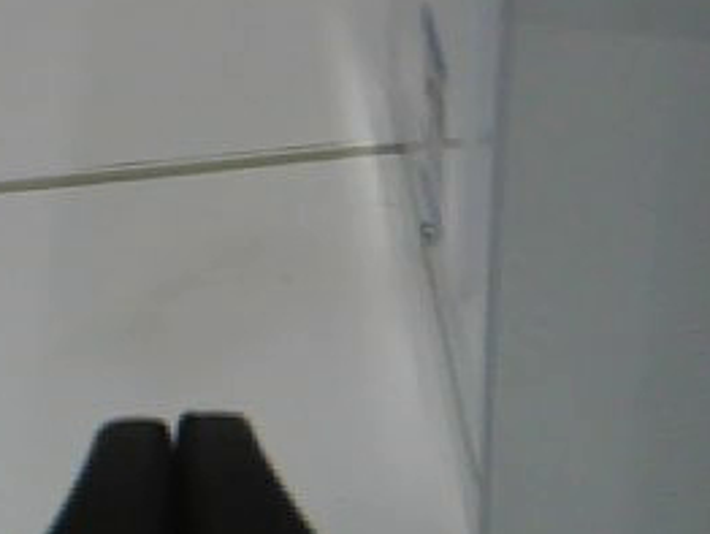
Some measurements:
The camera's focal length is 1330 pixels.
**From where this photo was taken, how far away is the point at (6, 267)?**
The camera is 549 mm from the point at (6, 267).

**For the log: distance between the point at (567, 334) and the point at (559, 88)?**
That's roughly 59 mm.

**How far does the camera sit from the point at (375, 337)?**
Around 502 mm.

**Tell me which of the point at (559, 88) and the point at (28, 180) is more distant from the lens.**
My answer is the point at (28, 180).

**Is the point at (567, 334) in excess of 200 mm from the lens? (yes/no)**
Yes.

